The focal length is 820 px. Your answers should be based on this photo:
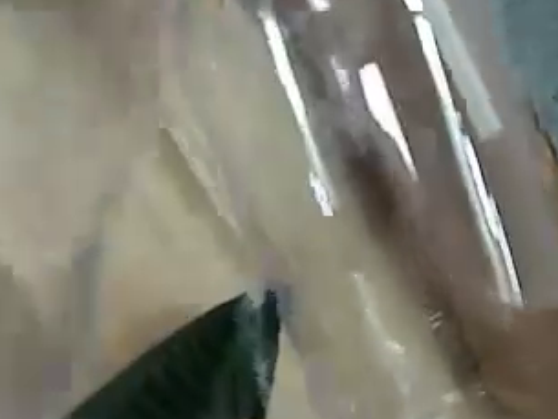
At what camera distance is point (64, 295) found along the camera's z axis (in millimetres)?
129

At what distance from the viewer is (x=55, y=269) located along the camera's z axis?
0.128 meters

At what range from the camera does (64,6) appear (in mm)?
132

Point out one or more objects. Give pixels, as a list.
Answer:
- clear bottle [363, 130]

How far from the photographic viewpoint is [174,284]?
0.442 feet

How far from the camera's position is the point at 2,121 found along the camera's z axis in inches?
5.02

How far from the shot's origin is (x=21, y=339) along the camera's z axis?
0.413 ft

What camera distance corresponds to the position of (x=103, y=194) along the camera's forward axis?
132 mm
